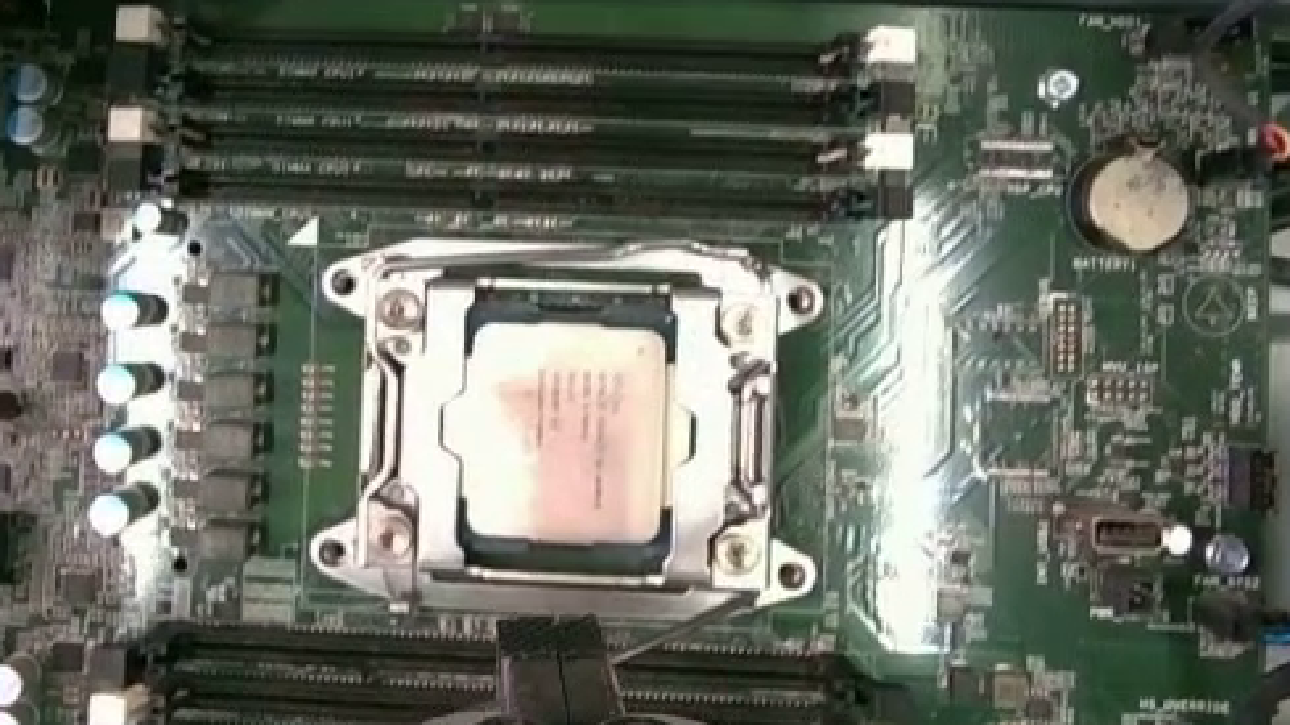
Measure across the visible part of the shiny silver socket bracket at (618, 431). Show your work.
Physical size ≈ 8.3 cm
Endpoints: (361, 424), (775, 436)
Size in the image = √((775 − 361)² + (436 − 424)²) = 414 px
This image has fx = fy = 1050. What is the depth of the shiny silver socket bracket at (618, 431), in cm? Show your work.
Depth = focal length × physical size / size in the image = 1050 × 8.3 / 414 = 21.1 cm
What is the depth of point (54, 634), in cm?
21.8
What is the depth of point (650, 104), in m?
0.22
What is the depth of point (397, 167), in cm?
21.9
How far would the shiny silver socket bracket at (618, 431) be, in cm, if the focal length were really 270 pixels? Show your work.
Depth = focal length × physical size / size in the image = 270 × 8.3 / 414 = 5.4 cm
